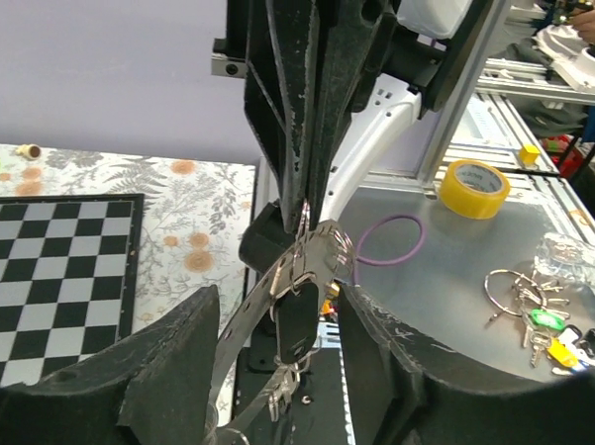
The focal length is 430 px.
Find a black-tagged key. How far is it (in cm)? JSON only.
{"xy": [297, 320], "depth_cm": 18.3}
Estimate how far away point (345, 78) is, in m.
0.153
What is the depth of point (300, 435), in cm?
43.8
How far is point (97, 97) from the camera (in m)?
0.691
